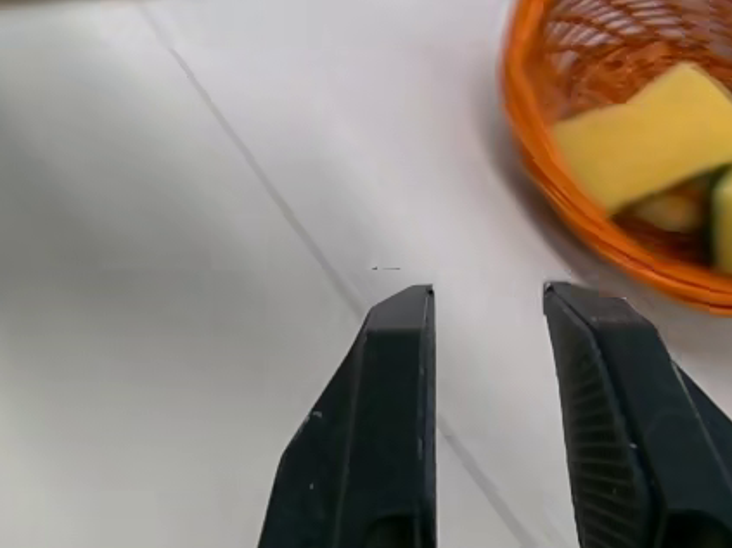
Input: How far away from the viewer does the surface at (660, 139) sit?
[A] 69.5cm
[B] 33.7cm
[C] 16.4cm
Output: B
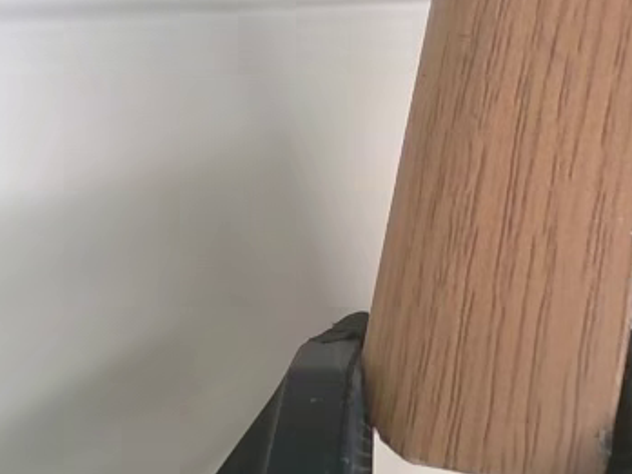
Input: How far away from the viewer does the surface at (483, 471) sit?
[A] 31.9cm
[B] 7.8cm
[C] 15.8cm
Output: B
